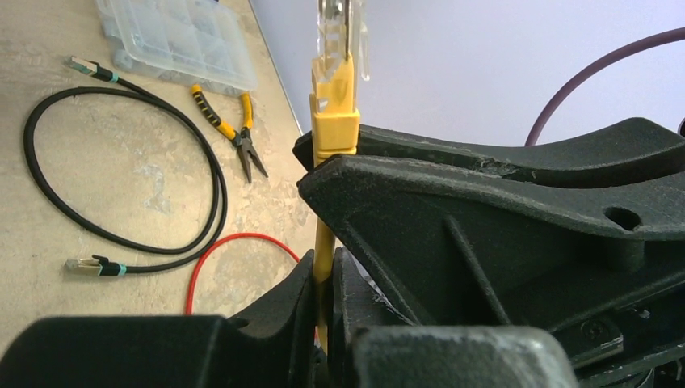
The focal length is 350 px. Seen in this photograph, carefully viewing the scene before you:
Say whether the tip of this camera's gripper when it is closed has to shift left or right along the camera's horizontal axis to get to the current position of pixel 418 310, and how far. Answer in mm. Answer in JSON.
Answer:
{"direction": "right", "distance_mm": 28}

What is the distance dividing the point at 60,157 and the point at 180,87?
186mm

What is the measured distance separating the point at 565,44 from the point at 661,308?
22.59 inches

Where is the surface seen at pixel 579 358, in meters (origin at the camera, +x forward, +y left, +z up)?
(0.094, -0.064, -0.044)

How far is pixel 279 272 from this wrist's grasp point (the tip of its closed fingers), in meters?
0.373

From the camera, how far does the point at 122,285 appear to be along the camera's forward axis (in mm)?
312

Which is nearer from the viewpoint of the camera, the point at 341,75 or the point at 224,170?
the point at 341,75

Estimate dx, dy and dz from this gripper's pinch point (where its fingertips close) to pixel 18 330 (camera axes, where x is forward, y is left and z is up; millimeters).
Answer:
(95, 225, -70)

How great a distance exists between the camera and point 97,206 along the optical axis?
31.6 centimetres

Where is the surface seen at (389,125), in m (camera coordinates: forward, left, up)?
(0.678, -0.082, 0.139)

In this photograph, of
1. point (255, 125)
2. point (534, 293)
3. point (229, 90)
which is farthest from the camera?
point (255, 125)

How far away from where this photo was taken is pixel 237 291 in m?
0.422

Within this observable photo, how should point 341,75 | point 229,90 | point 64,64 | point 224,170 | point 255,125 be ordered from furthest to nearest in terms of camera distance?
point 255,125 > point 229,90 > point 224,170 > point 64,64 > point 341,75

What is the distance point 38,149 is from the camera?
0.290 meters

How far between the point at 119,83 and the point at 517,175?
0.416 metres

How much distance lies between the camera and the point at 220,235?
0.426m

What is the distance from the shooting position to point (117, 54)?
376 mm

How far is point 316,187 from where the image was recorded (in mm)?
78

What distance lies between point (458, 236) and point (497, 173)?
0.032 metres

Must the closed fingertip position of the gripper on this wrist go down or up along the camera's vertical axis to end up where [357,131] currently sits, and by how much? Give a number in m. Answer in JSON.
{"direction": "up", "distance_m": 0.040}

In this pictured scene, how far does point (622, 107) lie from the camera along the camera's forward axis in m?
0.521

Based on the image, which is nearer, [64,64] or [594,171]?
[594,171]

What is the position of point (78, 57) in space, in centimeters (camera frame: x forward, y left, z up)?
(34.7, 27.2, 14.1)

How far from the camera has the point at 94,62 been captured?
0.349 m

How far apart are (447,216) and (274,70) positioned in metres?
0.674

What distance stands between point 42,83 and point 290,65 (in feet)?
1.637

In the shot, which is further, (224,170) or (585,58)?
(585,58)
